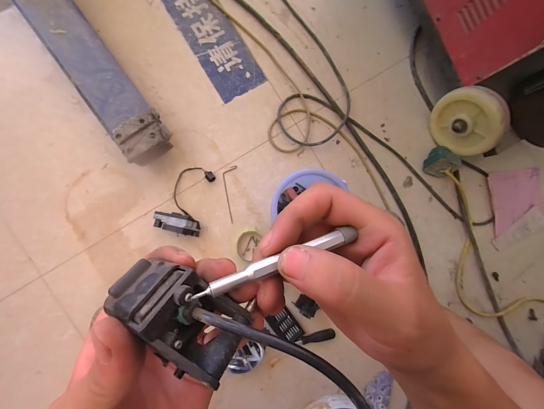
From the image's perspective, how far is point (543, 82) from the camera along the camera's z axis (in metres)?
0.582

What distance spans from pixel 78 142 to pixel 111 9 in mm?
389

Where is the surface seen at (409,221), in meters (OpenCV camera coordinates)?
(0.427, 0.054, 0.737)

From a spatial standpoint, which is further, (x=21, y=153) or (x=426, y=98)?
(x=426, y=98)

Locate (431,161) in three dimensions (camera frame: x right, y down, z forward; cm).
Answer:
(48.6, -13.1, 72.2)

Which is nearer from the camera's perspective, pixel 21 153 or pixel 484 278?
pixel 21 153

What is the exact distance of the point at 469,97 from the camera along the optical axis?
63.9cm

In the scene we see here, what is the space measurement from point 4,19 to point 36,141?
1.114ft

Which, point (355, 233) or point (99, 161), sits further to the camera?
point (99, 161)

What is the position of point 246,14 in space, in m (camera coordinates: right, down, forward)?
(-0.075, -0.566, 0.709)

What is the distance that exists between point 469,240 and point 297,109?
2.220 ft

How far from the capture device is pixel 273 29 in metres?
0.712

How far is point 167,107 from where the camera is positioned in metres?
0.673

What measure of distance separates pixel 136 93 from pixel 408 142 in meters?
0.794

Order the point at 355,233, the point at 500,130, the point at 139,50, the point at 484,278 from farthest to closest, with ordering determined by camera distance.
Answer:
the point at 484,278 → the point at 139,50 → the point at 500,130 → the point at 355,233

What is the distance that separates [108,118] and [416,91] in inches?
35.20

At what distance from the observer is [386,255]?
122 millimetres

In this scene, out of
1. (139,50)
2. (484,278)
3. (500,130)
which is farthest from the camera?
(484,278)

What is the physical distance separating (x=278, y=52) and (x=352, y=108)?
0.937 ft

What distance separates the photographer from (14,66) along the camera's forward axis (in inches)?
24.99

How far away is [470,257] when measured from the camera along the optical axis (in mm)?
744

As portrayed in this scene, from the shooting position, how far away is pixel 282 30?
2.379ft

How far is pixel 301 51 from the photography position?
733mm
